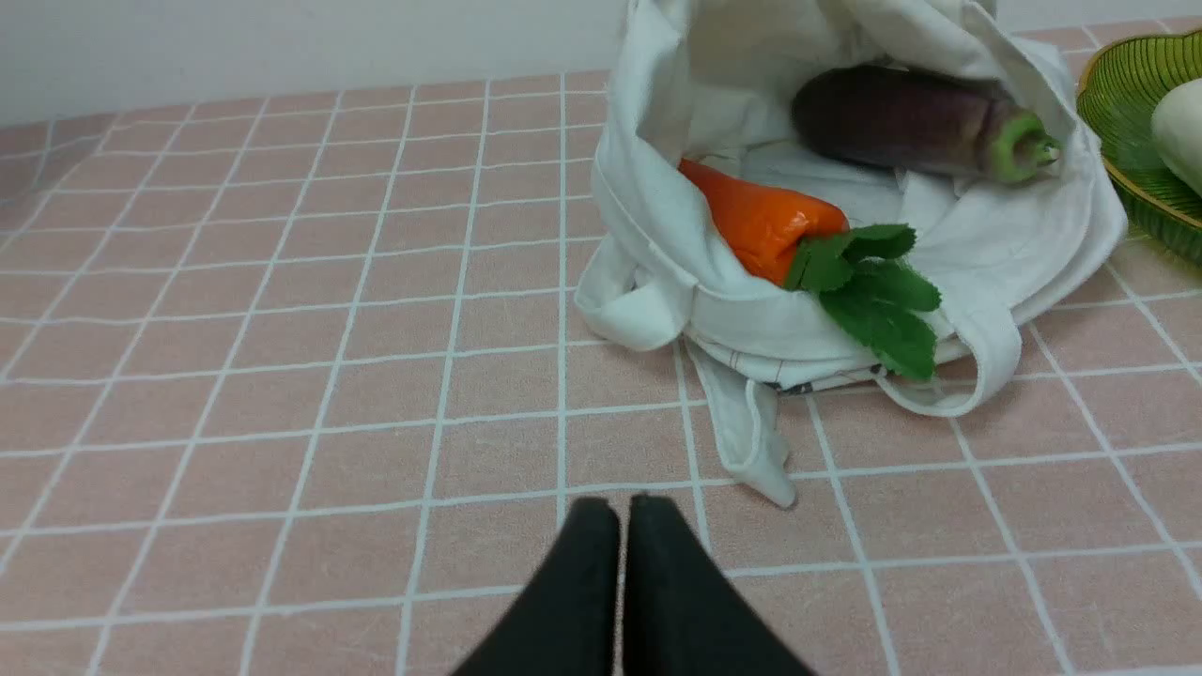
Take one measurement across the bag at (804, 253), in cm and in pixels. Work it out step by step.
Actual size ≈ 20.2 cm
Opposite edges: (593, 253), (1110, 253)
Size in the image = 1110 − 593 = 517 px
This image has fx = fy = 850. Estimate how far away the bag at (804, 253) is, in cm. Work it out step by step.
Distance = focal length × actual size ÷ size in the image = 850 × 20.2 ÷ 517 = 33.2 cm
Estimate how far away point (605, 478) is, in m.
0.299
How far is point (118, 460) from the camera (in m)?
0.321
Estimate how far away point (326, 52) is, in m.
0.530
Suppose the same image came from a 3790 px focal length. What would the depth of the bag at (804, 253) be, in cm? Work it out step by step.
Distance = focal length × actual size ÷ size in the image = 3790 × 20.2 ÷ 517 = 148.1 cm
